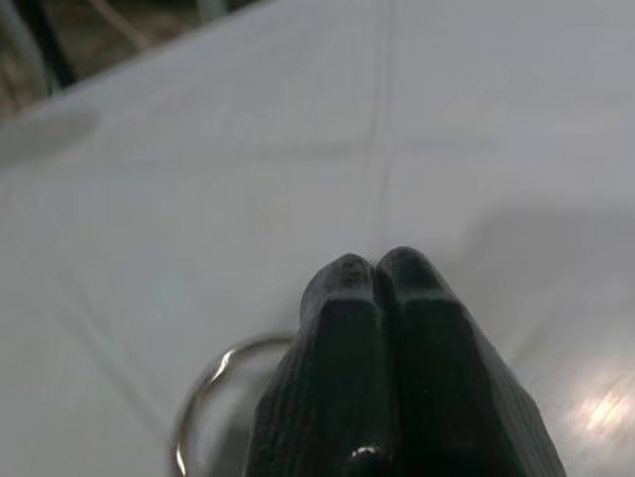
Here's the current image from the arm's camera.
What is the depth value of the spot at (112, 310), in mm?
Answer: 131mm from the camera.
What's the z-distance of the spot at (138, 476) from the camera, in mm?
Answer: Roughly 108mm.
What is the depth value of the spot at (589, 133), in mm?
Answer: That's 168mm.
